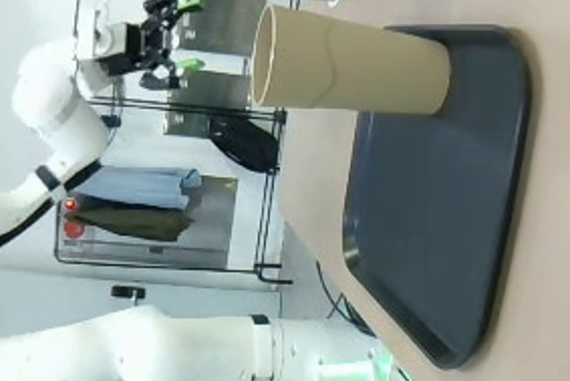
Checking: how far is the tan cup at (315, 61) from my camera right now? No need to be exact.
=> Around 56 cm.
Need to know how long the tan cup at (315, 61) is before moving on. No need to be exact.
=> Around 17 cm.
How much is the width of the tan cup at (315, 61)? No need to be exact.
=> Around 7 cm.
